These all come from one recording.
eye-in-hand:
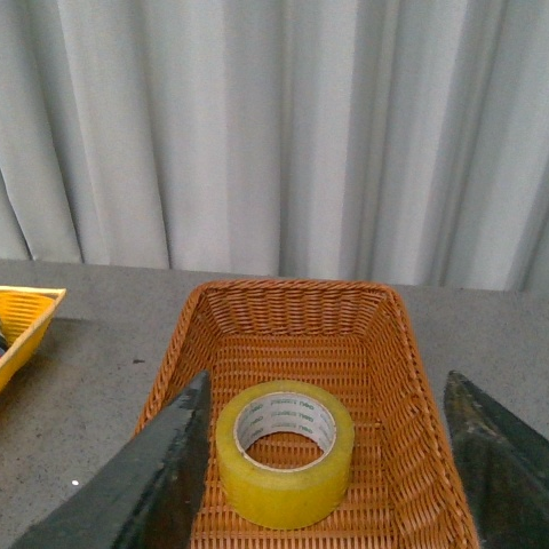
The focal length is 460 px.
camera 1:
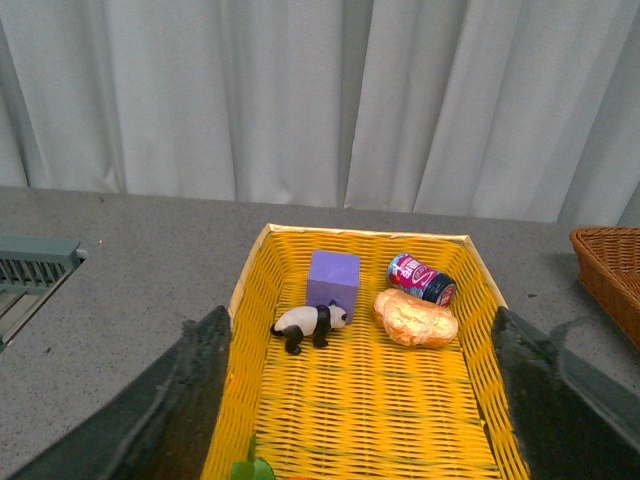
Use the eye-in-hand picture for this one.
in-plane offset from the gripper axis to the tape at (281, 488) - 8 mm to the left; 224 mm down
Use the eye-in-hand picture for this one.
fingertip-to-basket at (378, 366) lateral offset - 95 mm to the right
